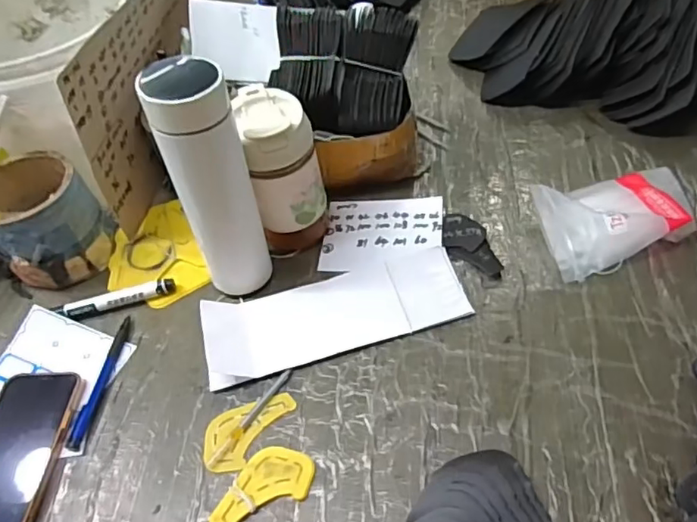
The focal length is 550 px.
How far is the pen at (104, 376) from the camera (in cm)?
51.6
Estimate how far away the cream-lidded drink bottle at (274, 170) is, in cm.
56.2
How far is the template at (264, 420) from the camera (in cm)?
47.8
